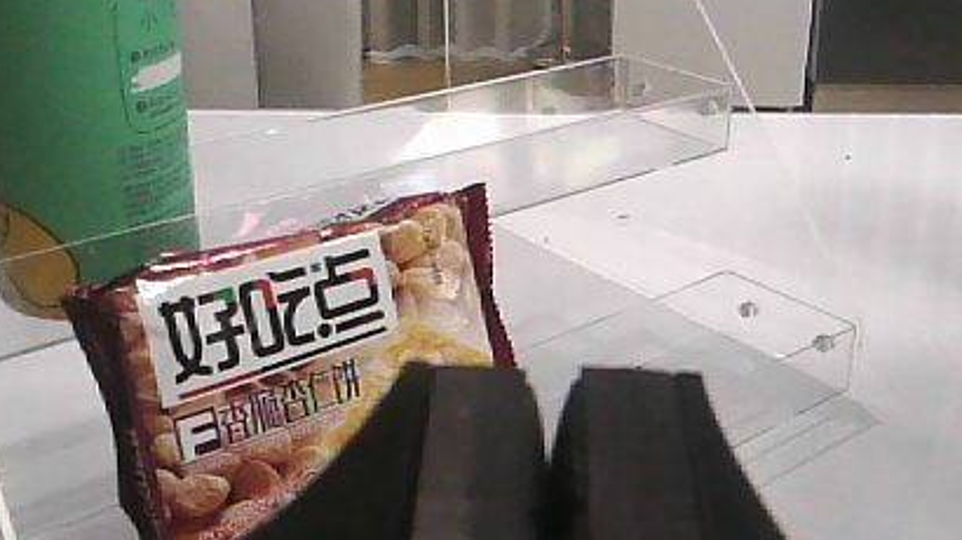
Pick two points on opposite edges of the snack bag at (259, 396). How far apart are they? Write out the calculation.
Physical size ~ 13.2 cm
Edge pixels: (115, 438), (500, 327)
Apparent size = sqrt((500 - 115)**2 + (438 - 327)**2) = 401 px
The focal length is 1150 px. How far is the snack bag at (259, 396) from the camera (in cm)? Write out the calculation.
Depth = focal length * physical size / apparent size = 1150 * 13.2 / 401 = 37.9 cm
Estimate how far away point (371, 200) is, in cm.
40.9
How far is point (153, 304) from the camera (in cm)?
33.4
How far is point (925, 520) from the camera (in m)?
0.436
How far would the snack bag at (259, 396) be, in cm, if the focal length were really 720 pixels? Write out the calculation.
Depth = focal length * physical size / apparent size = 720 * 13.2 / 401 = 23.7 cm
